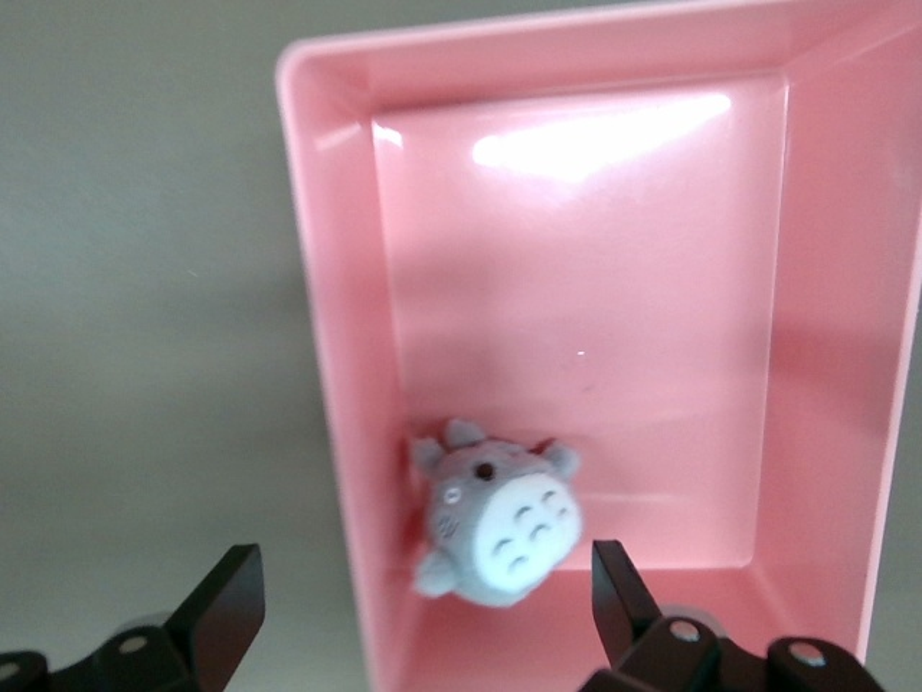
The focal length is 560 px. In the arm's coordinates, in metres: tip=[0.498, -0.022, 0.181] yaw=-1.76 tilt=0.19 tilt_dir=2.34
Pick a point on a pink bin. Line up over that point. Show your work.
Pink bin: at (324, 361)
Where the gripper would land: (477, 364)
Error right in the image ≈ -0.058 m
Error up in the image ≈ 0.031 m
Image right, in the arm's axes = (cos(yaw), sin(yaw)) = (cos(-1.76), sin(-1.76)) = (-0.188, -0.982)
Image up, in the arm's axes = (-sin(yaw), cos(yaw)) = (0.982, -0.188)
Move = error right · image right + error up · image up = -0.058 · (-0.188, -0.982) + 0.031 · (0.982, -0.188) = (0.041, 0.051) m
Goal = tip + move = (0.498, -0.022) + (0.041, 0.051) = (0.539, 0.029) m
Length of the move = √(0.041² + 0.051²) = 0.065 m
Lined up to begin with (within 0.02 m)? 0.065 ≥ 0.02, so no
